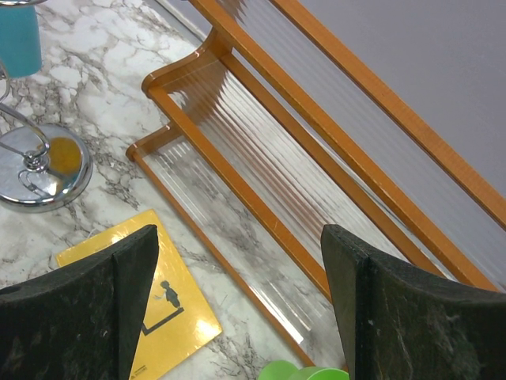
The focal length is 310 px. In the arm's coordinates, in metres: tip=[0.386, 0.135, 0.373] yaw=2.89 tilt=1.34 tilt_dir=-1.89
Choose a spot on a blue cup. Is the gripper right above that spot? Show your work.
Blue cup: at (20, 39)
Spot straight below the gripper: (187, 305)
Gap right in the image: about -0.194 m
Gap up in the image: about 0.219 m
Image right, in the arm's axes = (cos(yaw), sin(yaw)) = (cos(2.89), sin(2.89)) = (-0.969, 0.249)
Image up, in the arm's axes = (-sin(yaw), cos(yaw)) = (-0.249, -0.969)
Move = gap right * image right + gap up * image up = -0.194 * (-0.969, 0.249) + 0.219 * (-0.249, -0.969) = (0.133, -0.261) m
Target = tip + move = (0.386, 0.135) + (0.133, -0.261) = (0.519, -0.126) m
Distance to move = sqrt(0.133^2 + (-0.261)^2) = 0.293 m
Lined up (within 0.02 m)? 0.293 >= 0.02, so no
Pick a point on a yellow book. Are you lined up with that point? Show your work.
Yellow book: at (182, 322)
Spot straight below the gripper: (187, 305)
Gap right in the image: about -0.006 m
Gap up in the image: about -0.022 m
Image right, in the arm's axes = (cos(yaw), sin(yaw)) = (cos(2.89), sin(2.89)) = (-0.969, 0.249)
Image up, in the arm's axes = (-sin(yaw), cos(yaw)) = (-0.249, -0.969)
Move = gap right * image right + gap up * image up = -0.006 * (-0.969, 0.249) + (-0.022) * (-0.249, -0.969) = (0.011, 0.020) m
Target = tip + move = (0.386, 0.135) + (0.011, 0.020) = (0.397, 0.155) m
Distance to move = sqrt(0.011^2 + 0.020^2) = 0.023 m
Lined up (within 0.02 m)? 0.023 >= 0.02, so no
